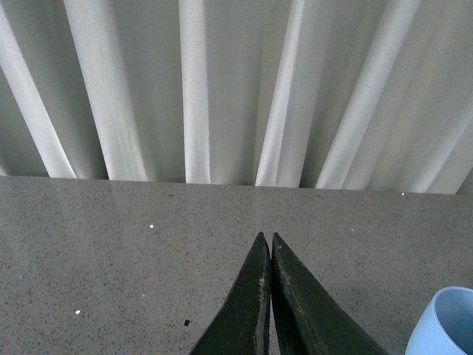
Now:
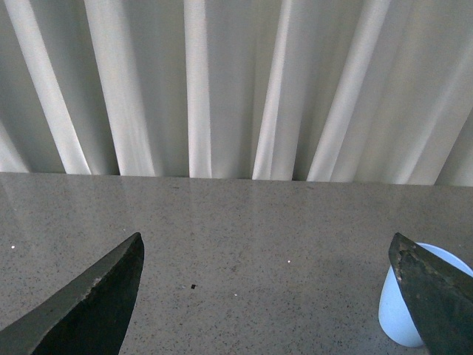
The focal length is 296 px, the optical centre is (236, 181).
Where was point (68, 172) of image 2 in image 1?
[51, 175]
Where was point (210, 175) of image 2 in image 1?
[208, 180]
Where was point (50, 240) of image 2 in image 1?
[24, 261]
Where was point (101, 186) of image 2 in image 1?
[87, 192]
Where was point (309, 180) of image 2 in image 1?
[318, 187]
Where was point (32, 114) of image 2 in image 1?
[7, 110]
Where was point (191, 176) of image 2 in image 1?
[188, 181]
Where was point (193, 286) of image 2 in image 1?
[186, 322]
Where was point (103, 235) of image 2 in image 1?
[86, 255]
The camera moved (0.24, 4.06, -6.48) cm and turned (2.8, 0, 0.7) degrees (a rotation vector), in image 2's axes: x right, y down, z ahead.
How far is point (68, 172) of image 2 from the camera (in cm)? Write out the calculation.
In image 1: (51, 175)
Lens distortion: small
With the camera's turn undone = (51, 175) rotated by (-2.8, 0, -0.7) degrees = (51, 192)
Disparity in y = 192 - 172 = 20 px
Pixels from centre = 192 - 181 = 11 px
Depth = (focal length · move down - pixels from centre · move ahead) / disparity = (296 · 4.06 - 11 · (-6.48)) / 20 = (1201.76 - (-71.28)) / 20 = 1273.04 / 20 = 63.7 cm
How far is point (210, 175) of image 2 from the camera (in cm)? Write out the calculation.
In image 1: (208, 180)
Lens distortion: small
With the camera's turn undone = (208, 180) rotated by (-2.8, 0, -0.7) degrees = (208, 195)
Disparity in y = 195 - 175 = 20 px
Pixels from centre = 195 - 181 = 14 px
Depth = (focal length · move down - pixels from centre · move ahead) / disparity = (296 · 4.06 - 14 · (-6.48)) / 20 = (1201.76 - (-90.72)) / 20 = 1292.48 / 20 = 64.6 cm
